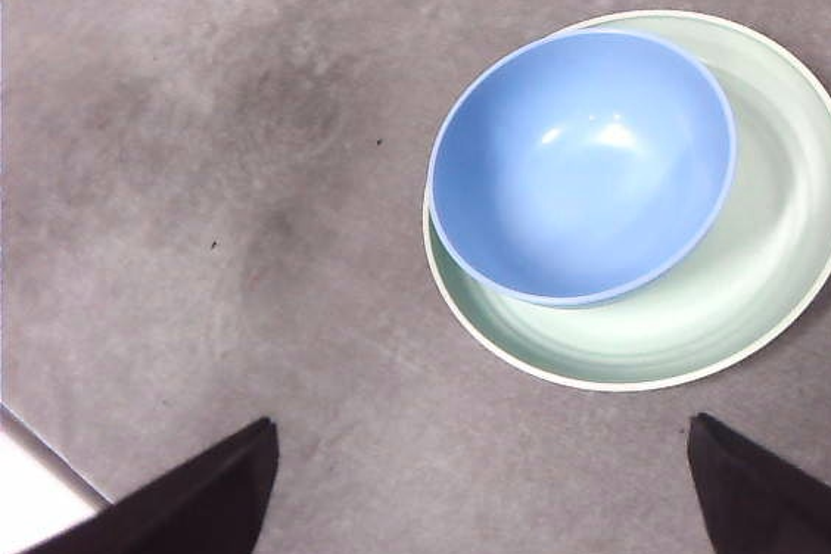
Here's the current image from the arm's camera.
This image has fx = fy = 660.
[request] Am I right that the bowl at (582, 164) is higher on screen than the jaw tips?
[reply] yes
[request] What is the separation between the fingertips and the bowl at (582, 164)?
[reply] approximately 25.4cm
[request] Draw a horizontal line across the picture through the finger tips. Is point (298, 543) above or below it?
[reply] below
